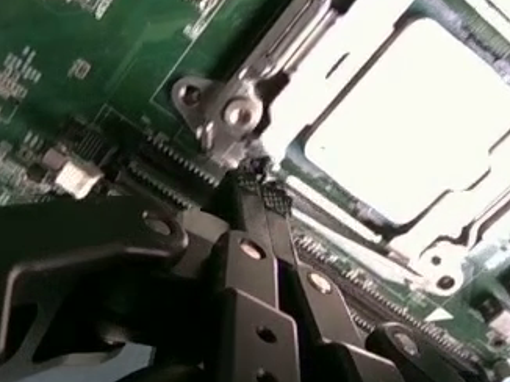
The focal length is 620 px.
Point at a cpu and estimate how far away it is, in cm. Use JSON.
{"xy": [413, 118], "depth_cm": 15.0}
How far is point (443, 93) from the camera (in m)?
0.147
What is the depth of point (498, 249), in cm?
17.7
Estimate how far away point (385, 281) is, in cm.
18.4
